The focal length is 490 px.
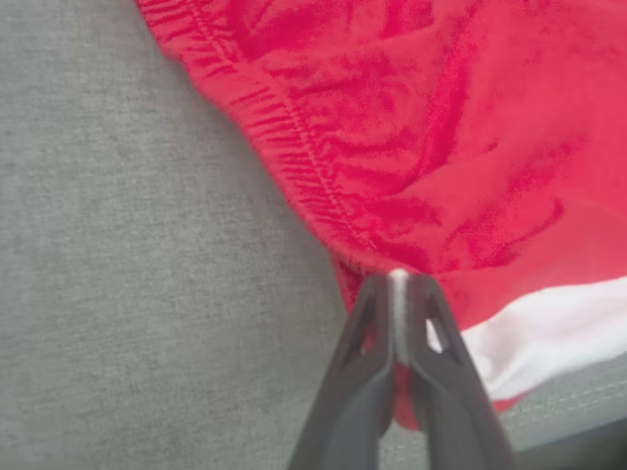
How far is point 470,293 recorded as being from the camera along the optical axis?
0.446 ft

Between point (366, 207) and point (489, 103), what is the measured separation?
6.0 cm

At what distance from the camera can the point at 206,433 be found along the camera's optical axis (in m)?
0.160

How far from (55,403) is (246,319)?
0.190ft

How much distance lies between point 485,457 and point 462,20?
15.7cm

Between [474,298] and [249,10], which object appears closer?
[474,298]

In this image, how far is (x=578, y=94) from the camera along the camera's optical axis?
17.4 centimetres

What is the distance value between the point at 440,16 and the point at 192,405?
0.507 ft

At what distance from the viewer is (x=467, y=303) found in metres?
0.134

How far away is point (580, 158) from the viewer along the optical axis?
6.62 inches

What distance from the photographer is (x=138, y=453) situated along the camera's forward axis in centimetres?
15.6

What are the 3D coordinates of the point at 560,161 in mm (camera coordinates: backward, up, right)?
(-165, 27, 89)

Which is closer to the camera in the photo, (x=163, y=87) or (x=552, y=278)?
(x=552, y=278)

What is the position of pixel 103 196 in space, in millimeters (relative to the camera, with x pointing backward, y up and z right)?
(-162, 11, -62)

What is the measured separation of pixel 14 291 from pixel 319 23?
0.123 m

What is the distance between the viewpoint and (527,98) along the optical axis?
0.558ft

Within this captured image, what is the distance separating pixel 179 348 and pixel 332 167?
0.245ft

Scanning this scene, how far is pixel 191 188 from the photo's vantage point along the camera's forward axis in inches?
6.58

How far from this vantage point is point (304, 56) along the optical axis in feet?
0.535

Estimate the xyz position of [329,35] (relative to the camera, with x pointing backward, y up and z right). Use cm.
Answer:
(-16.6, 6.6, 0.6)
